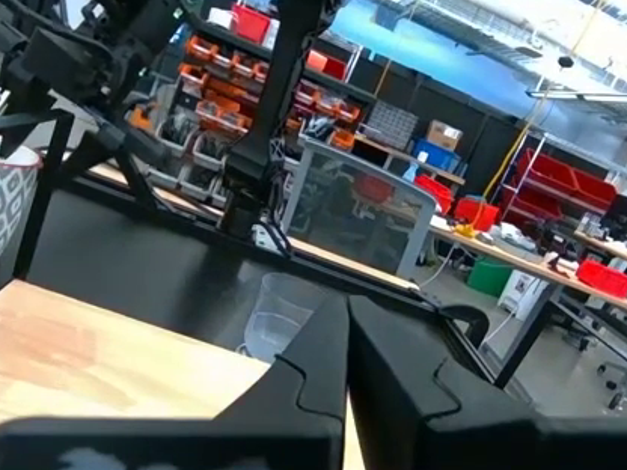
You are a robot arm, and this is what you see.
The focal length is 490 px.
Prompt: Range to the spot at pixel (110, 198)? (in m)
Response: It's 0.70 m away.

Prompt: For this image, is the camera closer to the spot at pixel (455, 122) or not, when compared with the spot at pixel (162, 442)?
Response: no

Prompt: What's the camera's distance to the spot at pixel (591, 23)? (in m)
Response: Somewhere near 4.26 m.

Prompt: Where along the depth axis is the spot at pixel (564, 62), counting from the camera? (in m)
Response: Roughly 4.39 m.

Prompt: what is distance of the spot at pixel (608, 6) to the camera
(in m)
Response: I'd estimate 4.00 m.

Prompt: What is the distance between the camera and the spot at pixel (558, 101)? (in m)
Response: I'd estimate 4.58 m.

